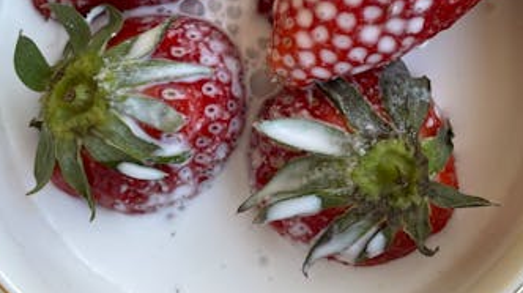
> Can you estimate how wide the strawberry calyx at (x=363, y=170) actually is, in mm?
30
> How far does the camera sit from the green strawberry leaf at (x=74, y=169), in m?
0.219
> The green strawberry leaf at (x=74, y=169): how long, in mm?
12
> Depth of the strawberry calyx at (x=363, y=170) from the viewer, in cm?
21.5
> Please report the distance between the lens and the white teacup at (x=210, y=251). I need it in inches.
9.4
